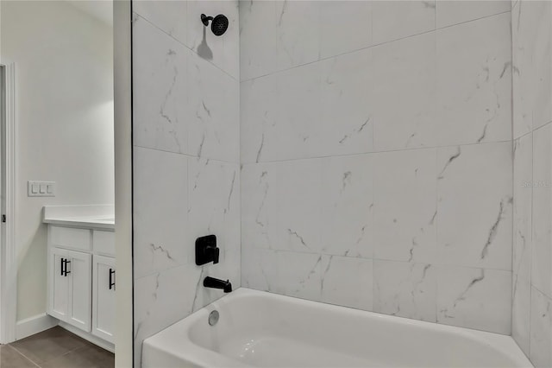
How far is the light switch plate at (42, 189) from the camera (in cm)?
220.9
